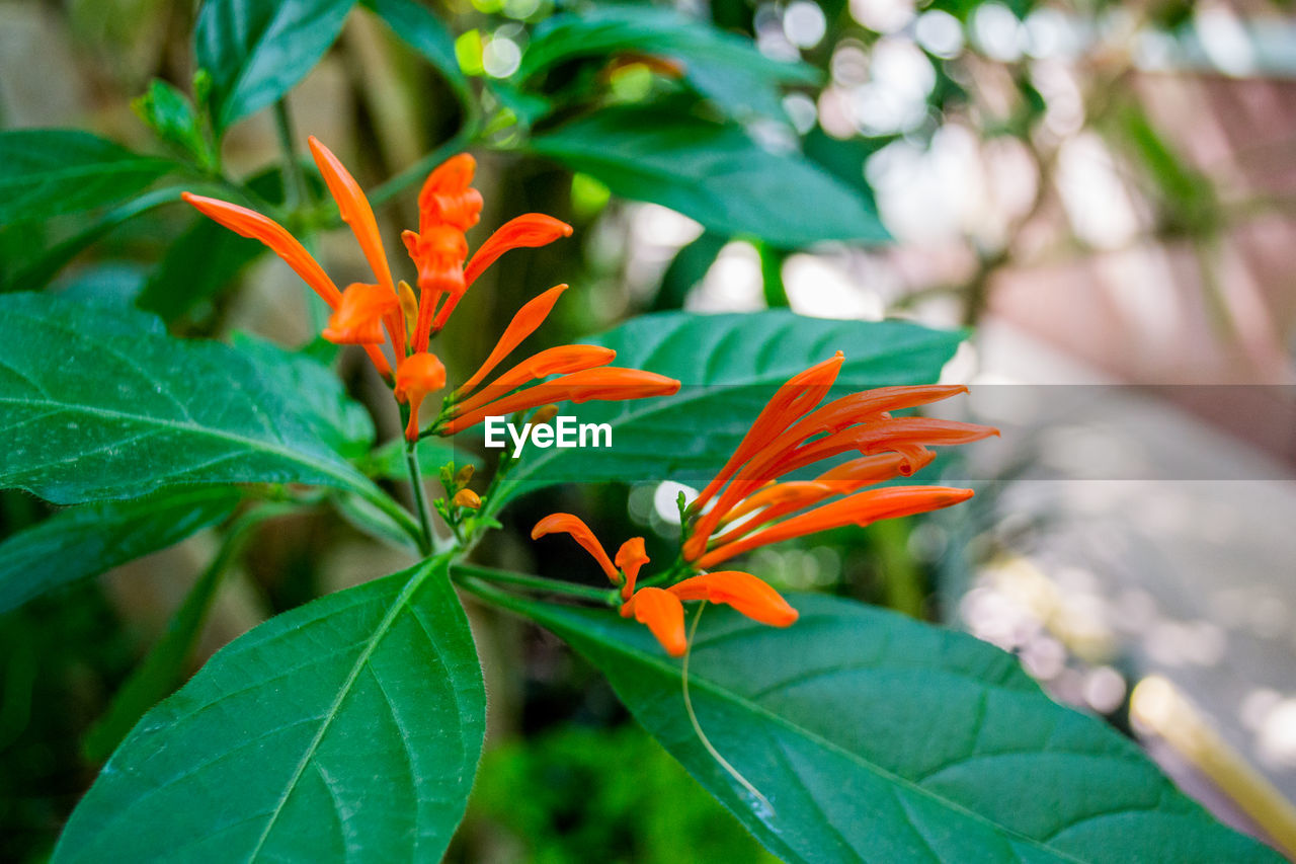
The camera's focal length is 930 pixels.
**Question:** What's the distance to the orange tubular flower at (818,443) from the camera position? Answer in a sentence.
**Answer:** The camera sees the orange tubular flower at (818,443) at a depth of 4.2in.

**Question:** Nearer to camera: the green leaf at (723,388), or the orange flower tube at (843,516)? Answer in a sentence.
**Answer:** Between the orange flower tube at (843,516) and the green leaf at (723,388), the nearer to the camera turns out to be the orange flower tube.

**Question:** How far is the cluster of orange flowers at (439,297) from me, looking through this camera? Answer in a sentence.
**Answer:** The camera sees the cluster of orange flowers at (439,297) at a depth of 3.9in.

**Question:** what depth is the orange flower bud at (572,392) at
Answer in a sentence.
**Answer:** The orange flower bud at (572,392) lies at roughly 4.1in from the camera.

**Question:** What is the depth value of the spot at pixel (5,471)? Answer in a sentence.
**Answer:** The spot at pixel (5,471) has a depth from the camera of 3.9in.

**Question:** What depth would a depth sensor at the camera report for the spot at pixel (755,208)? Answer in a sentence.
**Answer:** From the lens, the spot at pixel (755,208) is about 6.7in away.

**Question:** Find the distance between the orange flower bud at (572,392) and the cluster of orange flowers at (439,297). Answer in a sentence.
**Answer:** The direct distance between the orange flower bud at (572,392) and the cluster of orange flowers at (439,297) works out to 0.7in.

